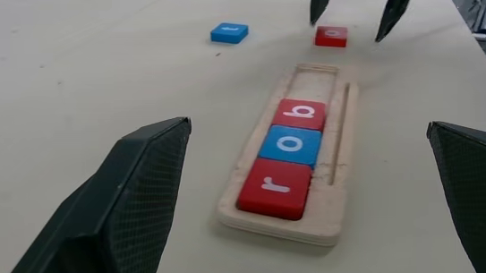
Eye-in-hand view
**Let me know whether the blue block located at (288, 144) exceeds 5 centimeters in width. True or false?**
False

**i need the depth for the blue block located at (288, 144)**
Approx. 21.6 centimeters

